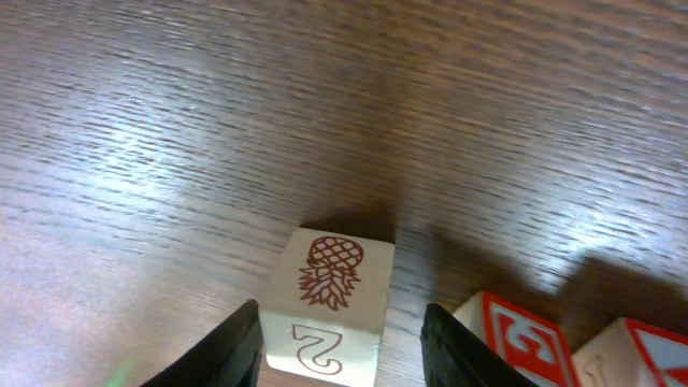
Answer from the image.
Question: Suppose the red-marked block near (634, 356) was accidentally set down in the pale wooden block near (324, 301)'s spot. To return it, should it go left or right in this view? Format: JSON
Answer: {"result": "right"}

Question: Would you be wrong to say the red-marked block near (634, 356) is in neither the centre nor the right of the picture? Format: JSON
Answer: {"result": "yes"}

